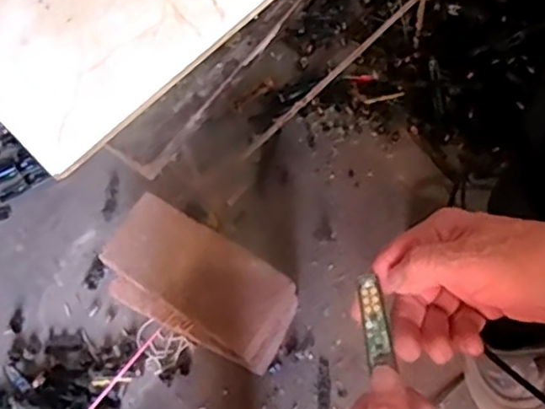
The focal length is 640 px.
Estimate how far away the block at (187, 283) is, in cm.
79.2
